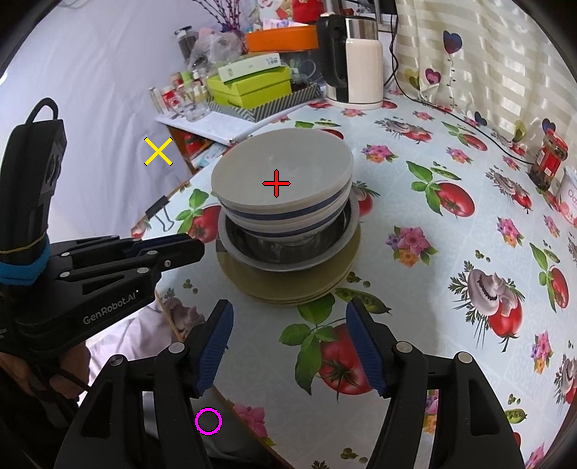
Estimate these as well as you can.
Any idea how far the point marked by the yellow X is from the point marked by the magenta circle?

113 centimeters

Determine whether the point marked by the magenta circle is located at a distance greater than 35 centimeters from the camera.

no

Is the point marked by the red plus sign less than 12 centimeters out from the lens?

no

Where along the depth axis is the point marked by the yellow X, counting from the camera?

90 centimeters

